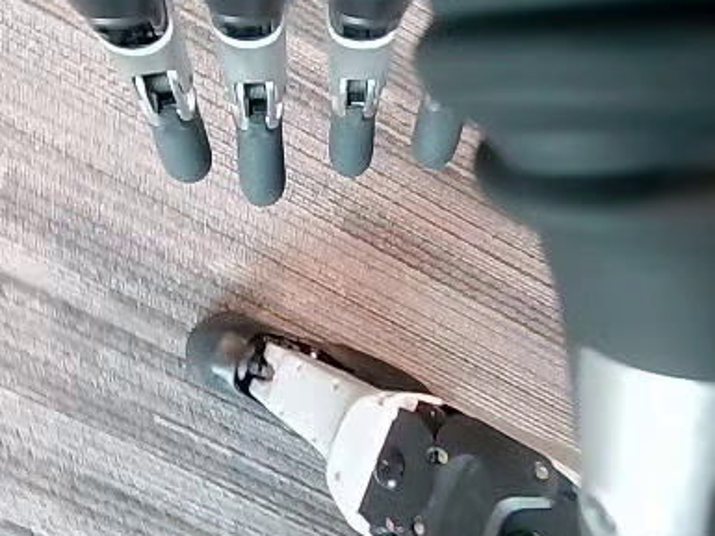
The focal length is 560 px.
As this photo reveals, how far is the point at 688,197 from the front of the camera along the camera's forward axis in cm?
5.1

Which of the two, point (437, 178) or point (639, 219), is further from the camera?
point (437, 178)

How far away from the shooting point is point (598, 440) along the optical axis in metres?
0.071

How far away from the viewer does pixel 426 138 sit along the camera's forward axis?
0.532 feet

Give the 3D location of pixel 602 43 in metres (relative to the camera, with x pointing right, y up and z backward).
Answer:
(0.019, 0.018, -0.048)

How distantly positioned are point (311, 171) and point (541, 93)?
17.79 inches

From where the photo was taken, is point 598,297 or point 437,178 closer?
point 598,297

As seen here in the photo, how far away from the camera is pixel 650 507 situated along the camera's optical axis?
69mm

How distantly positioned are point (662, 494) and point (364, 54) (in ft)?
0.359

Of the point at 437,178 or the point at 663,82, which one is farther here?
the point at 437,178

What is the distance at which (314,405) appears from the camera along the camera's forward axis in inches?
13.70

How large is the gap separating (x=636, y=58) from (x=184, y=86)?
116 mm

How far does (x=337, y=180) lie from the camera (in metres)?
0.499

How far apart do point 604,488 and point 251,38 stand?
0.096m

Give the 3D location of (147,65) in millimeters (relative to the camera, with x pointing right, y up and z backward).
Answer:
(-48, 46, -125)

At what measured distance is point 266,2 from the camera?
0.298 ft

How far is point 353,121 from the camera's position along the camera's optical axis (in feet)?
0.551

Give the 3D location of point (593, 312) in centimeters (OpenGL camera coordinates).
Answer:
(2.5, -0.5, -6.3)

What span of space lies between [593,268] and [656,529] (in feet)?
0.111

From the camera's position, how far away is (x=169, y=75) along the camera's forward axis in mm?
131

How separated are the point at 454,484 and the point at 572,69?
16.5cm
